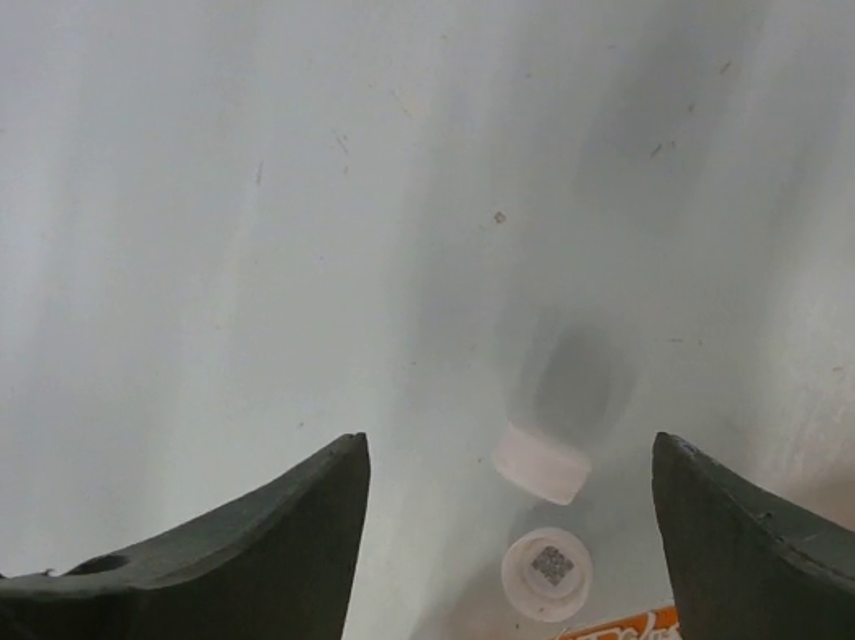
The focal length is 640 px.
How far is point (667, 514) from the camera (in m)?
0.131
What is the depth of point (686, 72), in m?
0.198
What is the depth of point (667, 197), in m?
0.203
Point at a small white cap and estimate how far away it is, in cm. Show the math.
Pixel: (548, 569)
Opposite edges: (546, 528), (546, 621)
Span in the image = 621 - 528 = 93 px
True span ≈ 3.4 cm
Distance = focal length × true span / span in the image = 640 × 3.4 / 93 = 23.4 cm
